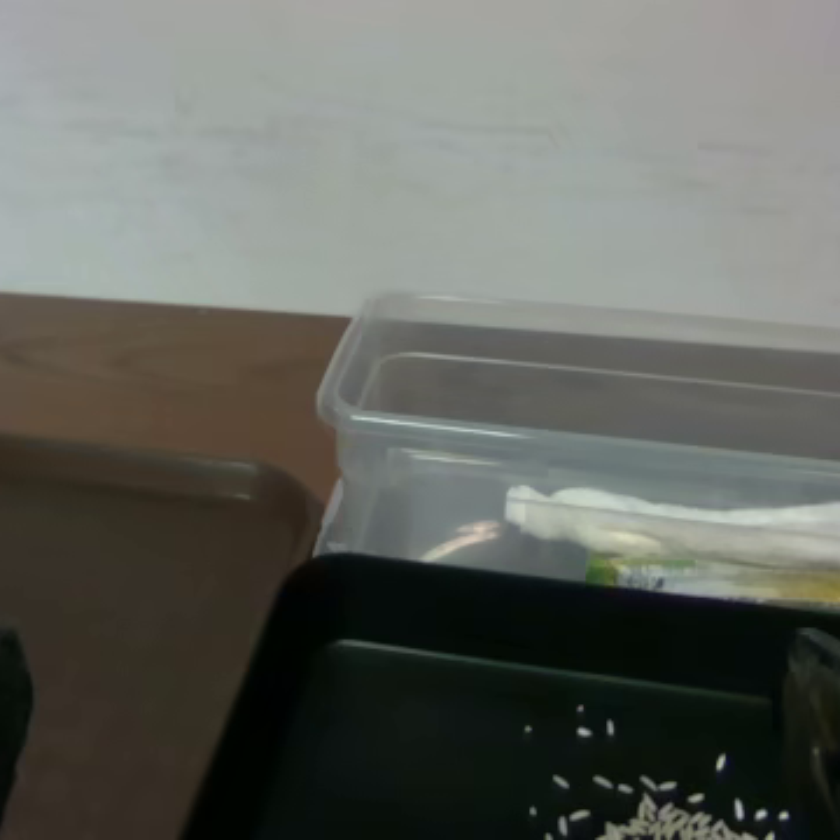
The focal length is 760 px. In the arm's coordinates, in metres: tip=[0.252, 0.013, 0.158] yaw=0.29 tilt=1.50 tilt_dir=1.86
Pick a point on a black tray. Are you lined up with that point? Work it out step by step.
Black tray: pixel (423, 656)
Where the gripper would land if it went straight down: below the picture
Error right in the picture: about 0.012 m
Error up in the picture: about 0.163 m
Picture right, in the arm's axes = (cos(yaw), sin(yaw)) = (cos(0.29), sin(0.29)) = (0.958, 0.286)
Picture up, in the arm's axes = (-sin(yaw), cos(yaw)) = (-0.286, 0.958)
Move = error right * picture right + error up * picture up = 0.012 * (0.958, 0.286) + 0.163 * (-0.286, 0.958) = (-0.035, 0.160) m
Goal = tip + move = (0.252, 0.013) + (-0.035, 0.160) = (0.217, 0.173) m
Length of the move = sqrt((-0.035)^2 + 0.160^2) = 0.164 m
Lined up (within 0.02 m)? 0.164 >= 0.02, so no
